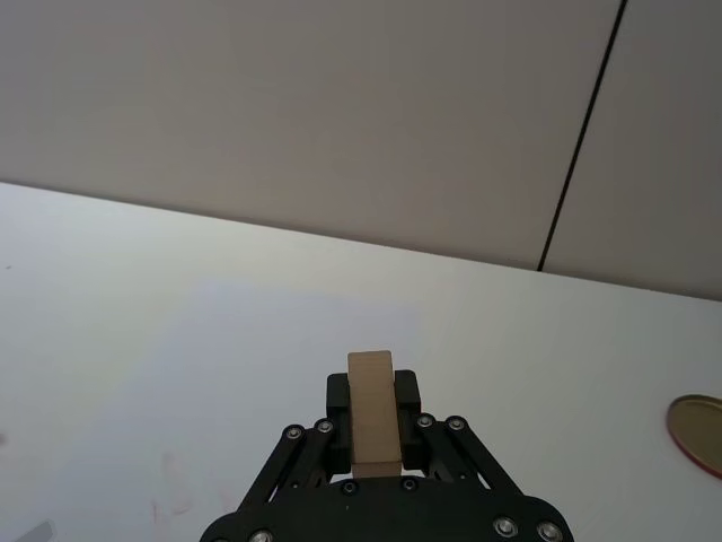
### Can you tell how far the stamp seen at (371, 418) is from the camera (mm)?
About 151 millimetres from the camera.

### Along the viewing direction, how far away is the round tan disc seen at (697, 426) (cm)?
33.8 centimetres.

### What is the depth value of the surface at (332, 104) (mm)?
Close to 438 millimetres.

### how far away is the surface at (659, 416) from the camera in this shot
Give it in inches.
Depth: 13.8 inches.

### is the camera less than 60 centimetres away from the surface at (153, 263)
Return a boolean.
true

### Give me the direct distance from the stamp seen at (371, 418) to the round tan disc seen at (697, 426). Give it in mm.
Straight line: 323 millimetres.

